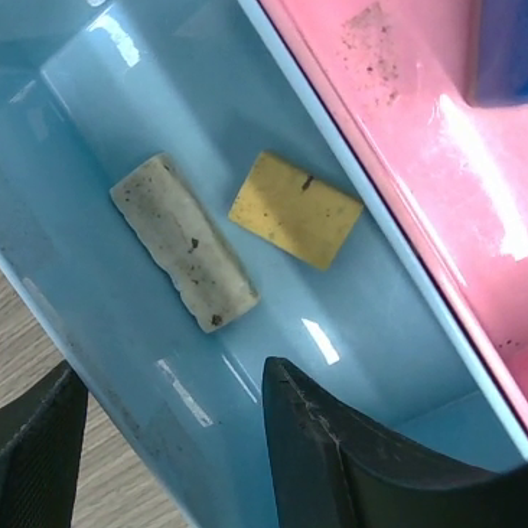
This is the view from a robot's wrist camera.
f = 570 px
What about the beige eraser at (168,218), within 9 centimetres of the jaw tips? yes
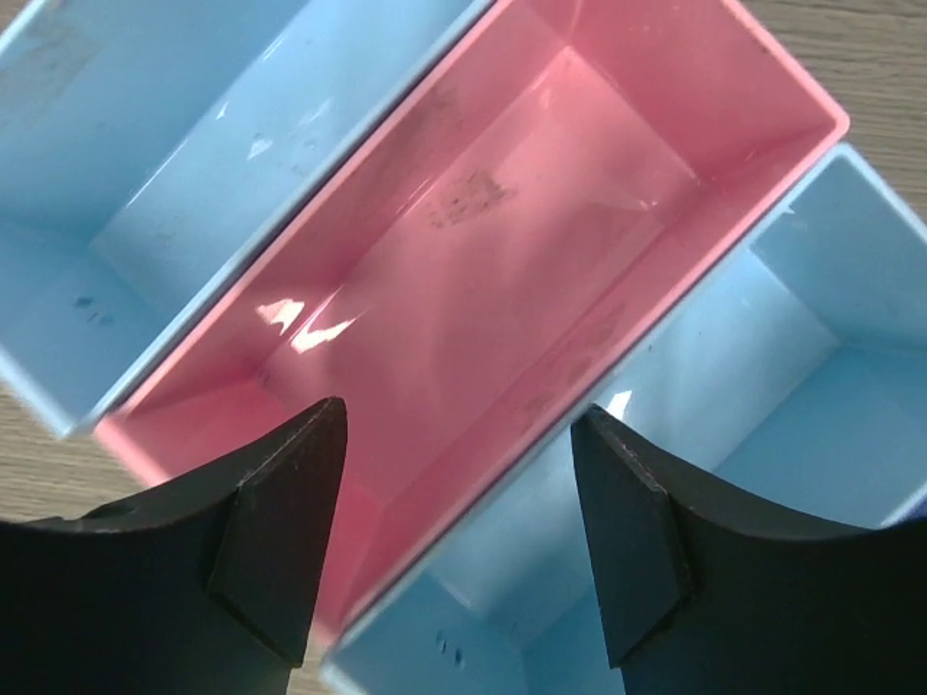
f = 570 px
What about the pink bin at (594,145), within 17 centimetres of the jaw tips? yes
